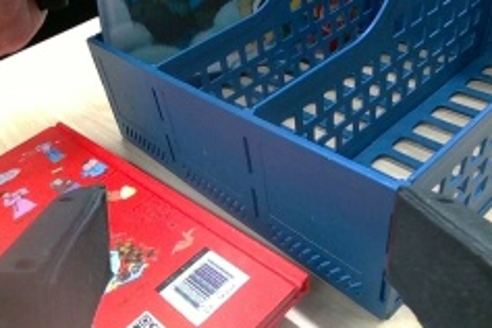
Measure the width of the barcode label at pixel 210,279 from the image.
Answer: 32 millimetres
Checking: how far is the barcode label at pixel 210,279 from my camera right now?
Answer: 213 millimetres
